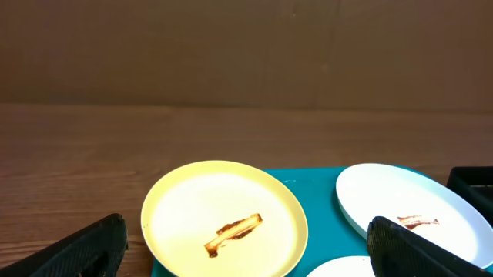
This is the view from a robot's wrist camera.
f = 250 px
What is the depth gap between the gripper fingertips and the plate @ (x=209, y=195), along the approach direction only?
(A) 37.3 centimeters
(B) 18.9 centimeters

B

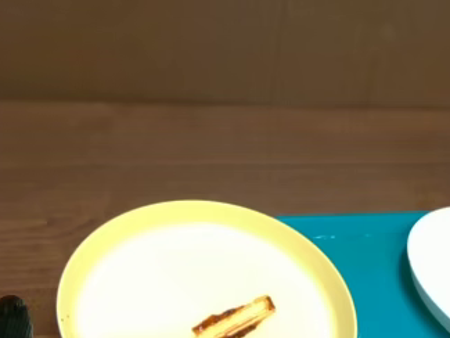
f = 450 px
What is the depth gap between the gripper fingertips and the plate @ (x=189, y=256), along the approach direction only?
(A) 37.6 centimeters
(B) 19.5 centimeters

B

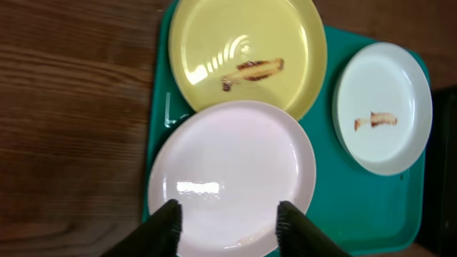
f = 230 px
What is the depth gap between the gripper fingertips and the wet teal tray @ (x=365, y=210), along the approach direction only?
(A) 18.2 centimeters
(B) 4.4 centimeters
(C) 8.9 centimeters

A

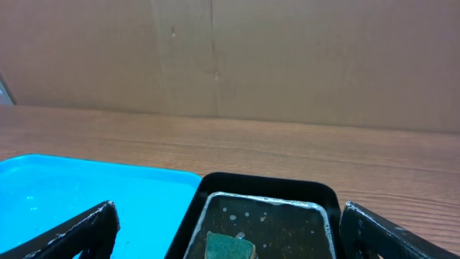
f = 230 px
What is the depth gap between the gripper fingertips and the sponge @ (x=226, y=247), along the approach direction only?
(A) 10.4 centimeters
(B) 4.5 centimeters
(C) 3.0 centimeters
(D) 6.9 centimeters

A

